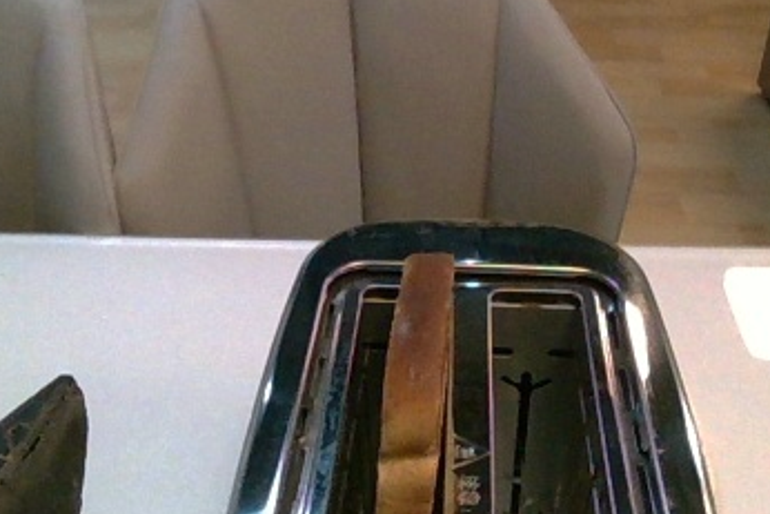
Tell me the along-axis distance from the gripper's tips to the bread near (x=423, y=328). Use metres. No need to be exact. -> around 0.16 m
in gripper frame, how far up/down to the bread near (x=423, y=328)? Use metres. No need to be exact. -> 0.11 m down
